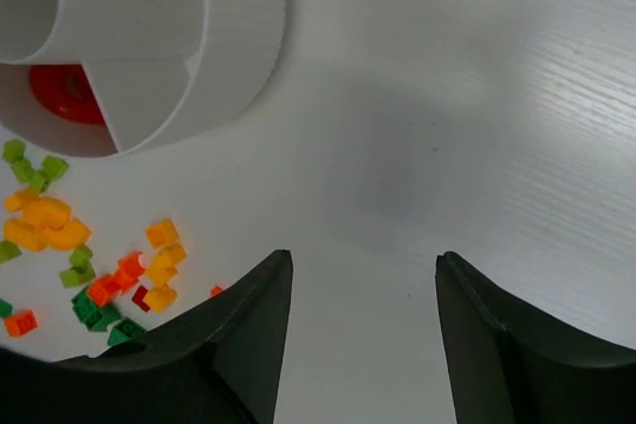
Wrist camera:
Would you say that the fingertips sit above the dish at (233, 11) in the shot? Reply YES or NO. NO.
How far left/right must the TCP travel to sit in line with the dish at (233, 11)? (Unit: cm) Left: 5.4 cm.
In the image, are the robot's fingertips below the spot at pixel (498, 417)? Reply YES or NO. NO.
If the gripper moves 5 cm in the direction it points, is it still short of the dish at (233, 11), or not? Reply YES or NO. YES.
